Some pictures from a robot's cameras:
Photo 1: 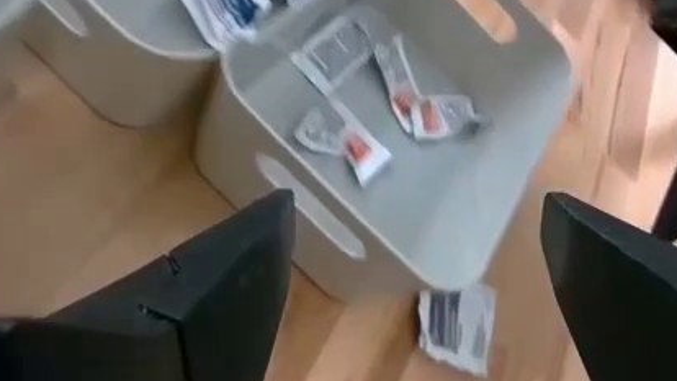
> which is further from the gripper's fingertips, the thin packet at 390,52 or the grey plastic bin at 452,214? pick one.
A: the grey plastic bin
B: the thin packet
B
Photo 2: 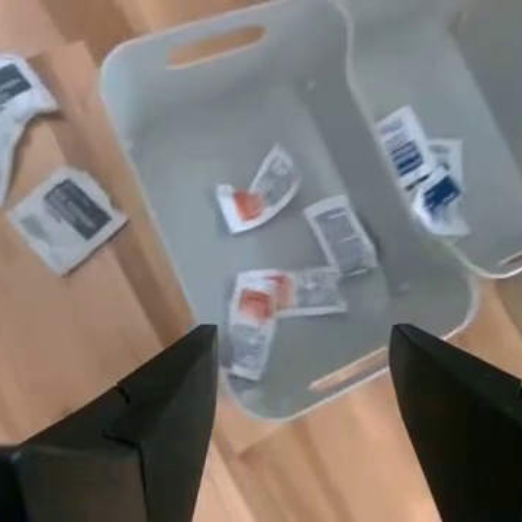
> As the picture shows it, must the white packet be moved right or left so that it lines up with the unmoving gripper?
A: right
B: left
A
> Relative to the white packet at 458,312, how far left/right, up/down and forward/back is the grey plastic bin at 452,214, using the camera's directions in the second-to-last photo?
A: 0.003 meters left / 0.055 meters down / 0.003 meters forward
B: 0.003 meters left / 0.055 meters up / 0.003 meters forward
B
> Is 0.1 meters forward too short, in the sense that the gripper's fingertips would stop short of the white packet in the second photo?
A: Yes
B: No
A
